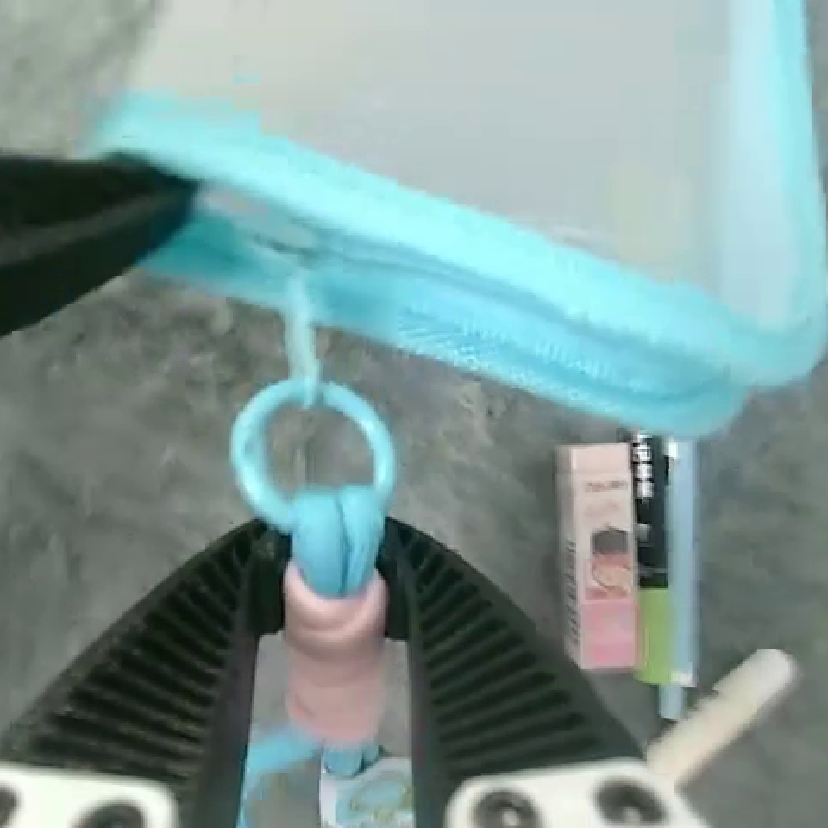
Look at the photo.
**What does the small pink box at (595, 473) measure across? Use cm.**
2 centimeters

**i need the depth for the small pink box at (595, 473)
Use cm.**
20 centimeters

**Please tell me how long the small pink box at (595, 473) is. Use cm.**
6 centimeters

